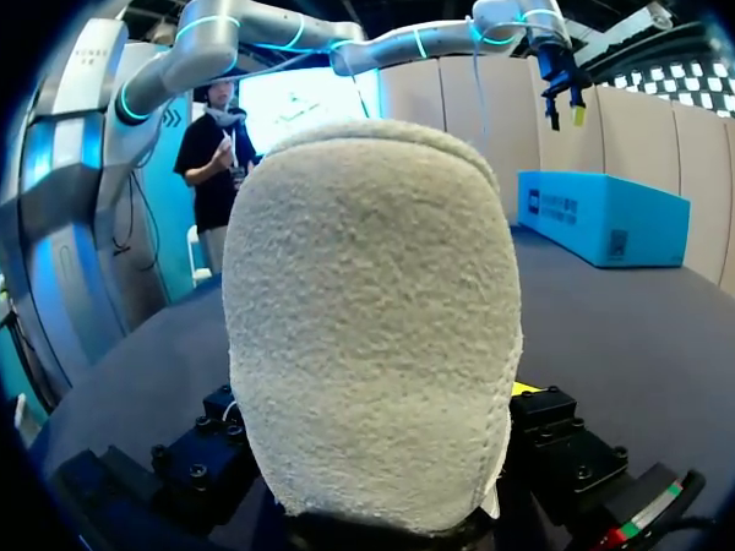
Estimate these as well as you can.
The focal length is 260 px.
Prompt: how far the surface at x=402, y=94 from the shoe located at x=374, y=325
Give it in centimetres.
Response: approximately 211.6 cm

Prompt: How far apart, point to point, are the surface at x=284, y=294 and the surface at x=177, y=339? Give it in centimetres.
Response: approximately 26.3 cm

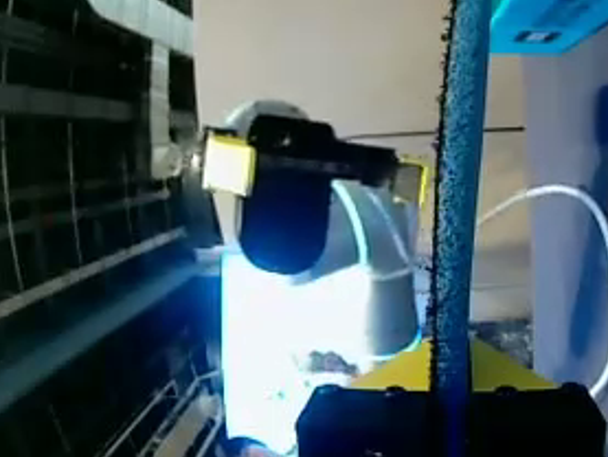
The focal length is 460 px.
Prompt: how far the surface at x=205, y=93 from the surface at x=264, y=387
Give it in centimetres.
Response: approximately 126.6 cm

Prompt: How far apart, point to point, are the surface at x=483, y=207 and the surface at x=273, y=396? Give it in centimetres.
Response: approximately 123.4 cm

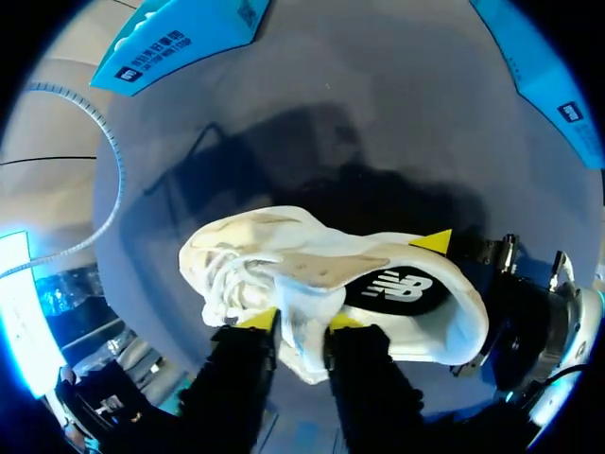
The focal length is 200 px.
Prompt: how far the surface at x=399, y=286 from the white tongue located at x=304, y=318
Give it in centimetres.
Response: approximately 10.1 cm

Prompt: How far apart, point to point, are the surface at x=398, y=106 and the surface at x=152, y=285? Give it in centimetres.
Response: approximately 47.8 cm

